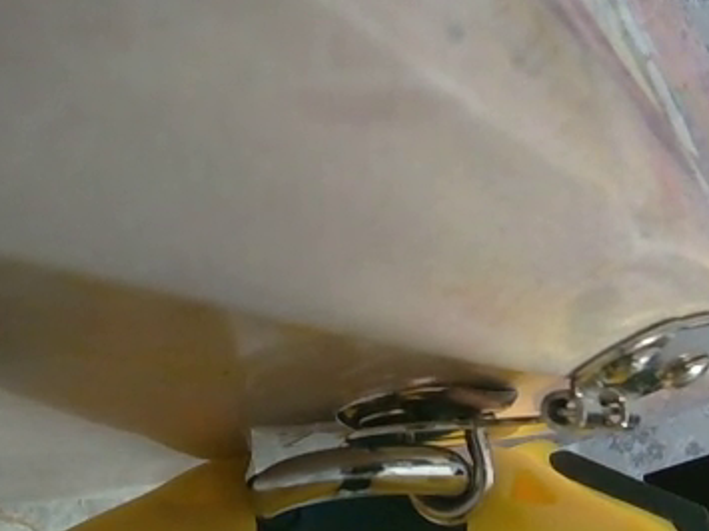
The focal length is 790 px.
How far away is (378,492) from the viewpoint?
0.256 feet

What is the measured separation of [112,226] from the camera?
5.4 cm

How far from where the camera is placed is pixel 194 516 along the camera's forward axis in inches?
3.04

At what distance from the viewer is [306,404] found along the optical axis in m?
0.085

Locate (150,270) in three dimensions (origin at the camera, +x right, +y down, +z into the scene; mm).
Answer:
(-16, 0, 60)

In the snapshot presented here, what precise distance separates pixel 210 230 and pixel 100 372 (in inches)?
0.98

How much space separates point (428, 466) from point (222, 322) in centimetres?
2.6

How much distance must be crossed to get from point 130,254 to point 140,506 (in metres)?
0.033

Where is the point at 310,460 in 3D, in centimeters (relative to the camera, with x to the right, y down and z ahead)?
(-0.4, 2.0, 8.0)

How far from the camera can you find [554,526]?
74mm

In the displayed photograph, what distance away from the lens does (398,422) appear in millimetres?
84

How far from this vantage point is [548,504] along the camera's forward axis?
77 mm

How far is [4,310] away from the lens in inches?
2.43

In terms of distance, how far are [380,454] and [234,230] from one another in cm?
3.2

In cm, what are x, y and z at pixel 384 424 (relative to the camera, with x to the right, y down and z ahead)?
(0.3, 1.7, 8.5)

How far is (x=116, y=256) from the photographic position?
0.188ft

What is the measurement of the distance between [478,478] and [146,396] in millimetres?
34

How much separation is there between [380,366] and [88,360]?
2.8cm
